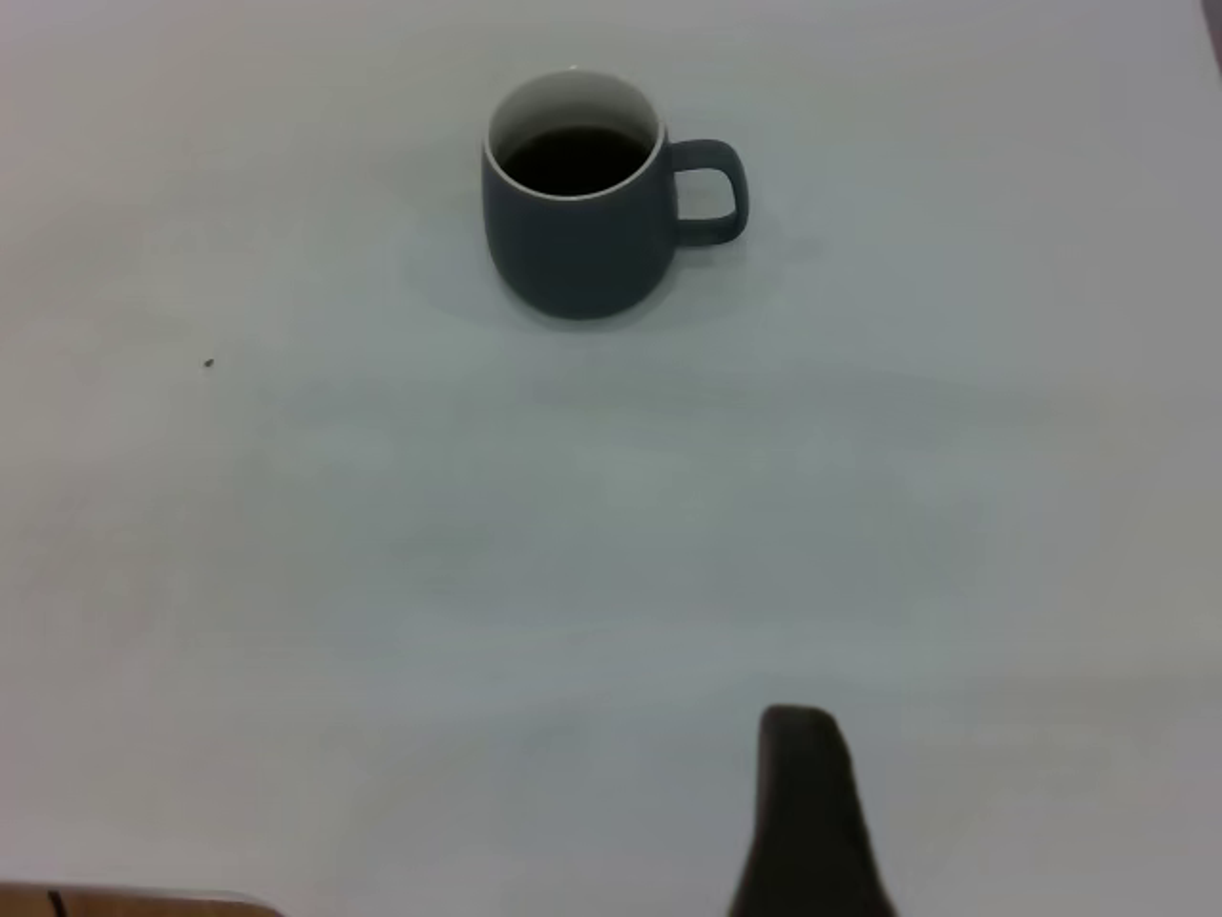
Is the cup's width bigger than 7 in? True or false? false
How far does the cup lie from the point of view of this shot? 20.5 in
